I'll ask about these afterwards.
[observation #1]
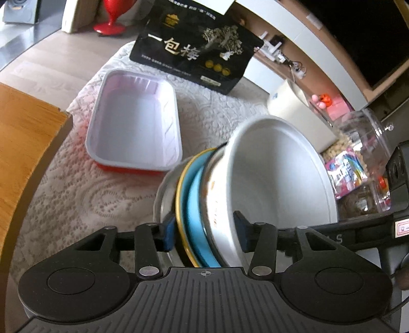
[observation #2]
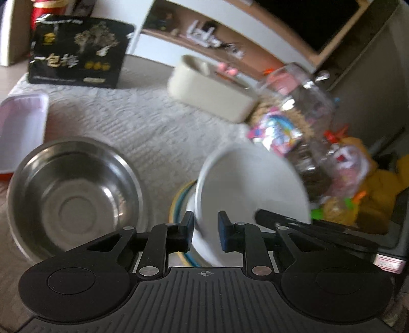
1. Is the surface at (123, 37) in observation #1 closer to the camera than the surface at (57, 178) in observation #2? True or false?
false
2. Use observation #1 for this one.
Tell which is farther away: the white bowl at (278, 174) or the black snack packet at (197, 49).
the black snack packet
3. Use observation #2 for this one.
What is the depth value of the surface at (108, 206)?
9.3 inches
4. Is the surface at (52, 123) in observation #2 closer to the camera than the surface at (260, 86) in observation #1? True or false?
true
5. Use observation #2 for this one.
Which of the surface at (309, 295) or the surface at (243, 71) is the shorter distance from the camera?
the surface at (309, 295)
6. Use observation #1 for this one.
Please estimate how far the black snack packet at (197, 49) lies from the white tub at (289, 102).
10.5 inches
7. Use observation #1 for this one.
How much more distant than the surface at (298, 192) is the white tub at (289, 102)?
10.1 inches
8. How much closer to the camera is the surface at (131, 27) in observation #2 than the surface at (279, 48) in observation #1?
49.5 inches
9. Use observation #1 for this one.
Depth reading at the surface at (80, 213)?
6.7 inches
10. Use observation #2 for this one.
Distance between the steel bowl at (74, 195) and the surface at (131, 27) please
13.5 inches
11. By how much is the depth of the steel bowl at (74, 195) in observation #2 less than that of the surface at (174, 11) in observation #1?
1.7 inches
